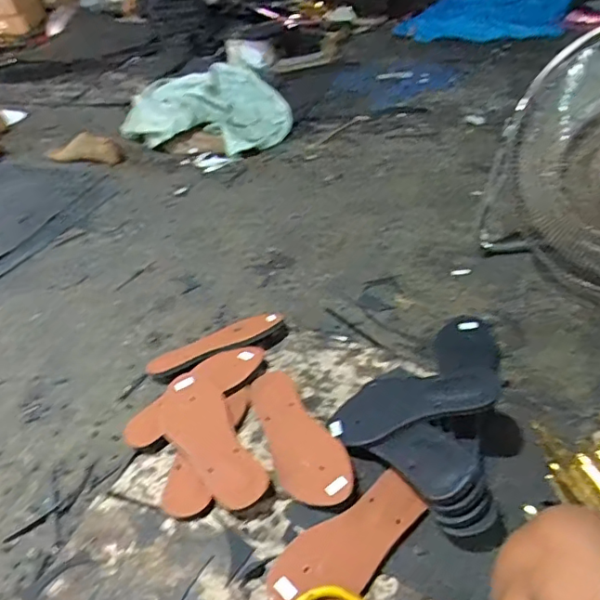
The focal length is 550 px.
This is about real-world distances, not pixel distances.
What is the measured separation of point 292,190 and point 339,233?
0.30m

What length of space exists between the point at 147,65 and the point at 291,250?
5.273 feet

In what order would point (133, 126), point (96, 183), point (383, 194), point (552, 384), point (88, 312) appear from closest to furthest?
point (552, 384), point (88, 312), point (383, 194), point (96, 183), point (133, 126)

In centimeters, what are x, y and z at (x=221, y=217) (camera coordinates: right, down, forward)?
(-19.3, -20.2, 134.7)

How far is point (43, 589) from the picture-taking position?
0.66 m

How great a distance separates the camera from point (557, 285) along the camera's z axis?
3.296 feet

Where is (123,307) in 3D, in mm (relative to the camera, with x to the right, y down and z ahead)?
(-350, 16, 1088)

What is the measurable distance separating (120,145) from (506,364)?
138.1 cm

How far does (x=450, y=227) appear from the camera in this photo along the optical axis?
1.25 meters

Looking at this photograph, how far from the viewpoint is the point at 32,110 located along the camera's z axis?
2.04 metres

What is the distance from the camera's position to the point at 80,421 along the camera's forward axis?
2.865ft

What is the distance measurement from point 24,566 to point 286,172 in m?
1.18

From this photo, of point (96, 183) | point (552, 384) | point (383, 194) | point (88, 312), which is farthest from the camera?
point (96, 183)

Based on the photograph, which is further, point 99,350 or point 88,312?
point 88,312

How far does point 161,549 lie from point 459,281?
2.327 feet

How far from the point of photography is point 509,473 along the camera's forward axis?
0.71 m

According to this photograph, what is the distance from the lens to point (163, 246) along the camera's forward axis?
1263 mm

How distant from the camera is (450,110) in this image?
1.79 m

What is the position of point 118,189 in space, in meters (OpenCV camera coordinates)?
(-0.498, -0.302, 1.503)

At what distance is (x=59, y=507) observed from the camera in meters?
0.75

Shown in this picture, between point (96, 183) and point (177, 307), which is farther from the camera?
point (96, 183)

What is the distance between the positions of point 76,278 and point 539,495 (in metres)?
1.00

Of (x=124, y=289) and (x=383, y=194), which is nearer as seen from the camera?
(x=124, y=289)
